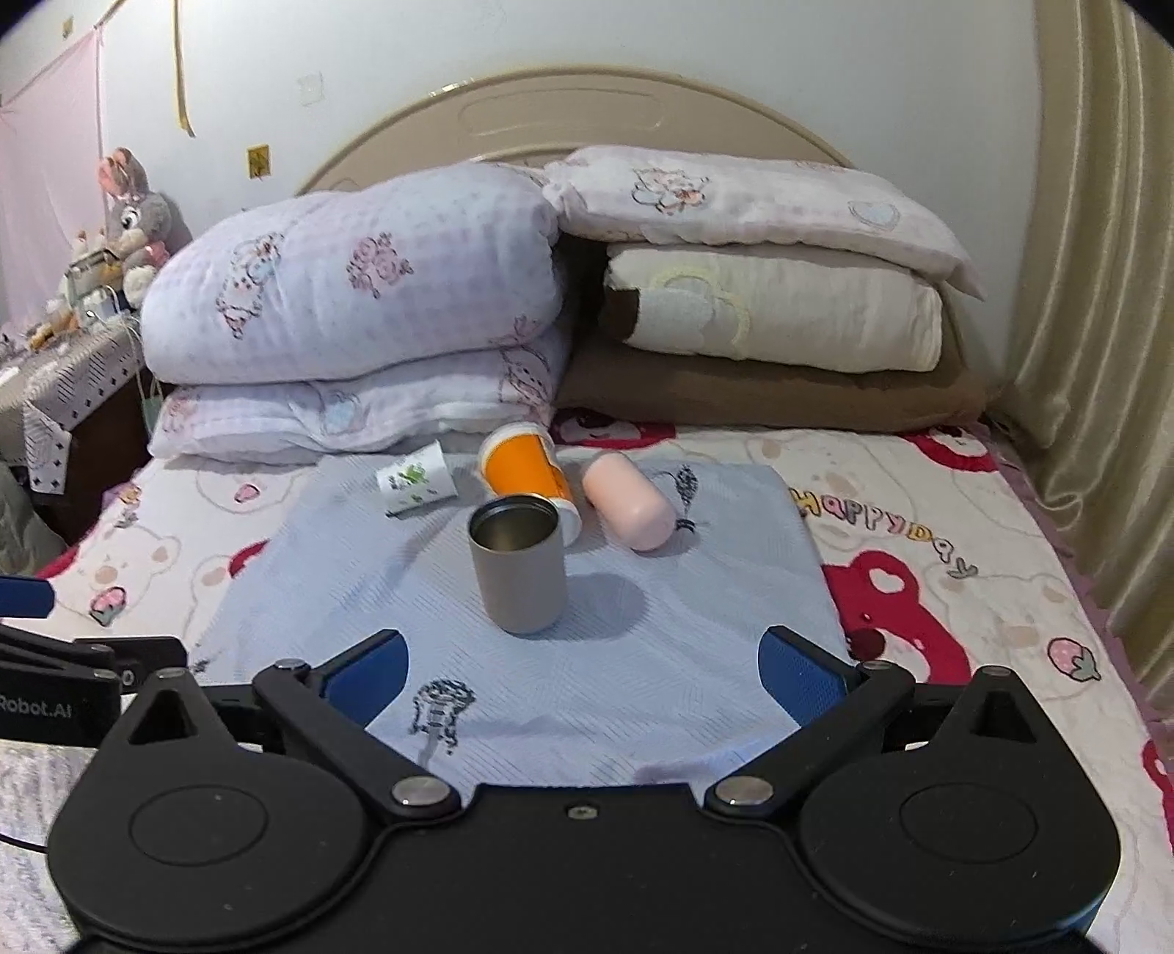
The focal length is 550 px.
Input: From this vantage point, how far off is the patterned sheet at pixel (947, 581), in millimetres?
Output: 512 mm
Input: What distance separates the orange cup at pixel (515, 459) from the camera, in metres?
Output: 0.565 m
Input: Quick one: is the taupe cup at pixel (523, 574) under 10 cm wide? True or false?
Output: true
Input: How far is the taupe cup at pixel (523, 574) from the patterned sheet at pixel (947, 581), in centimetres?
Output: 46.7 cm
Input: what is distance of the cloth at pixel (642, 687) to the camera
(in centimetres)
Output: 41.8 cm
